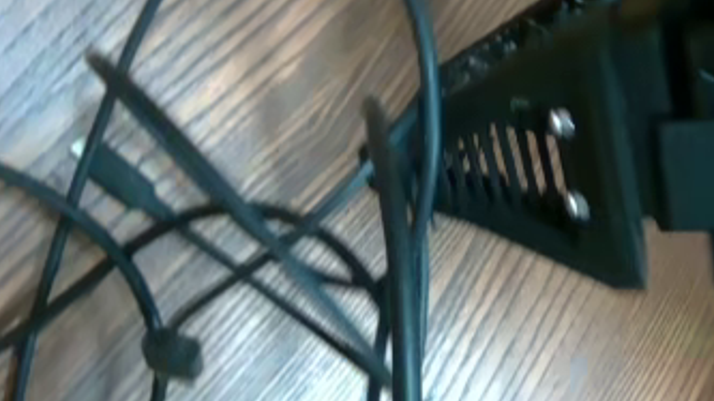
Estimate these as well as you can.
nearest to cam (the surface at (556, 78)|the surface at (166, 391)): the surface at (556, 78)
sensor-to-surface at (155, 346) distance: 261 millimeters
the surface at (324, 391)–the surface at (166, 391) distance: 63 millimeters
